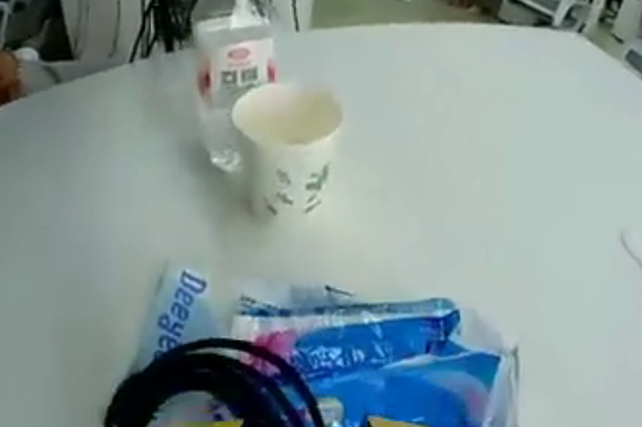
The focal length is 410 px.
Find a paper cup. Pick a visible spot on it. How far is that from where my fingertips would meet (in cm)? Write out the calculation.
Where the fingertips would meet: pixel (326, 407), depth ≈ 12.8 cm
Paper cup: pixel (289, 124), depth ≈ 27.2 cm
Forward = object depth - fingertip depth = 27.2 - 12.8 = 14.4 cm
Right of the fingertips ≈ -1.4 cm
Down from the fingertips ≈ -13.5 cm
Distance = √(forward² + right² + down²) = √(14.4² + (-1.4)² + (-13.5)²) = 19.8 cm
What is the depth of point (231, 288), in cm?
23.7
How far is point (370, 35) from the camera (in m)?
0.525
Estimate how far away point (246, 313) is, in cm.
22.9
